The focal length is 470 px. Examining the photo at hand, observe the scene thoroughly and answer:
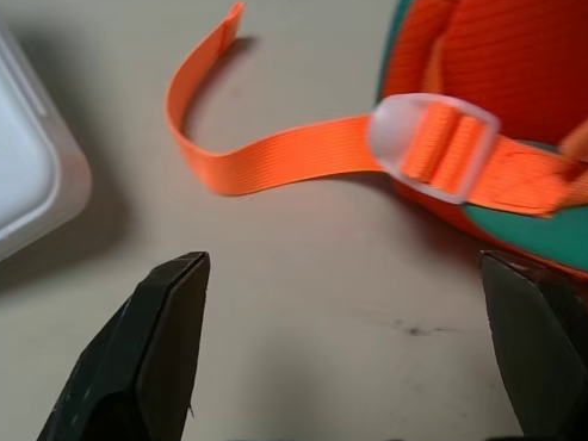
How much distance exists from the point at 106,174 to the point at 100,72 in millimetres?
77

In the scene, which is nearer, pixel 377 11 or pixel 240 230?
pixel 240 230

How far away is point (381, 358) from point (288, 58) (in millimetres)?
184

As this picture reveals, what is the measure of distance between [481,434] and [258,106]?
0.617ft

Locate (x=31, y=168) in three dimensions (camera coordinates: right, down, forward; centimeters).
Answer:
(-10.2, -2.0, 18.6)

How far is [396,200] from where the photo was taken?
8.80 inches

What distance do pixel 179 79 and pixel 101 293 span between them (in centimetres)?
12.7

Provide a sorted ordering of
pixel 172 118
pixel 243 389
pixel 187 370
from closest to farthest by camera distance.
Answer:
pixel 187 370
pixel 243 389
pixel 172 118

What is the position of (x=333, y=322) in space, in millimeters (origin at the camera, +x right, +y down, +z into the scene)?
(16, 41, 187)

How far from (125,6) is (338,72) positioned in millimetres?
147

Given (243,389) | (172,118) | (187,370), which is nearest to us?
(187,370)

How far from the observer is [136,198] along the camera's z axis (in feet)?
0.72

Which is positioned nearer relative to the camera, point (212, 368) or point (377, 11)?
point (212, 368)

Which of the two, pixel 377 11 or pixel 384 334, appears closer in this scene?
pixel 384 334

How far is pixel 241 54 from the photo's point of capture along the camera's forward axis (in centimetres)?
28.3

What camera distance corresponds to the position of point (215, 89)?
0.866 ft

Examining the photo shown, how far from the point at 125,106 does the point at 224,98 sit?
0.172 feet

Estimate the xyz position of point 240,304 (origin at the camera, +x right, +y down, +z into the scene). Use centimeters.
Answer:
(-2.2, 3.4, 19.1)

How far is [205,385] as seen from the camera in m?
0.17

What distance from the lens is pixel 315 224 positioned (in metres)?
0.21

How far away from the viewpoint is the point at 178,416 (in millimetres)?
94

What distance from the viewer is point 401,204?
8.75 inches

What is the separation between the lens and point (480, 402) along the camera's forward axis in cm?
16.9
